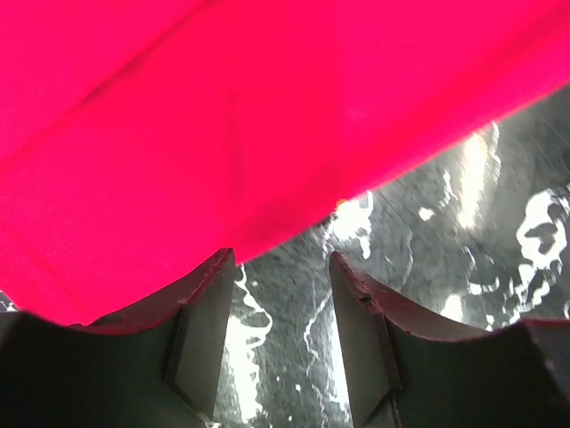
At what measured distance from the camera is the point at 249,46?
13.3cm

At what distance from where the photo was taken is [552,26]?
0.131 meters

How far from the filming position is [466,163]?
6.20 inches

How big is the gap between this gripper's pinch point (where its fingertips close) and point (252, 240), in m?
0.026

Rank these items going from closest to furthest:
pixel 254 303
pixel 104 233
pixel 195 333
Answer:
pixel 195 333
pixel 104 233
pixel 254 303

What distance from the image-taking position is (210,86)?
0.456 ft

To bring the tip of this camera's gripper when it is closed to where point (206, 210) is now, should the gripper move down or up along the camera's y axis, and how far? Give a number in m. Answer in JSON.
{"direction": "up", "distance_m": 0.022}

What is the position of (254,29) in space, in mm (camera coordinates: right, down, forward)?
(-12, -71, 131)

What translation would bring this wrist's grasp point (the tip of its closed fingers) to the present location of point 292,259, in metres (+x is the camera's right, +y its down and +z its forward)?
(0.005, 0.002, 0.027)

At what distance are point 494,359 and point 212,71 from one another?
0.438 feet

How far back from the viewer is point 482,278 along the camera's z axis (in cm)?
18.4

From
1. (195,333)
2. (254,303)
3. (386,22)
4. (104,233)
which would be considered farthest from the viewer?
(254,303)

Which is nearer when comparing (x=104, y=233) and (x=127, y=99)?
(x=127, y=99)

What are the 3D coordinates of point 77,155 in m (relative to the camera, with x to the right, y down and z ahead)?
(-0.091, -0.027, 0.150)

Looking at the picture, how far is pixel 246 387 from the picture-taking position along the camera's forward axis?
0.215 metres

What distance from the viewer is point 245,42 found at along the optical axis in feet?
0.435

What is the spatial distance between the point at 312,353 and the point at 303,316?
0.028 metres

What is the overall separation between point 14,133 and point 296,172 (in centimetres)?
12.1

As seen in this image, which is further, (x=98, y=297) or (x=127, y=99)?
(x=98, y=297)

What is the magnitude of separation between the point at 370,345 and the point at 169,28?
13.0 centimetres

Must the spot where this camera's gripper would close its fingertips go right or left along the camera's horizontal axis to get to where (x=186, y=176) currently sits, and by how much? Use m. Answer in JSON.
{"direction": "left", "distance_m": 0.043}

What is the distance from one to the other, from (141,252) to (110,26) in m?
0.099

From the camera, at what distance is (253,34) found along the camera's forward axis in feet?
0.432

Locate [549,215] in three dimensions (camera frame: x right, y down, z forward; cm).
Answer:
(13.0, -0.1, 17.0)

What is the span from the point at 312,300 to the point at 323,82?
0.361 feet

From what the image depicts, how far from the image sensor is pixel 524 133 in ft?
0.499
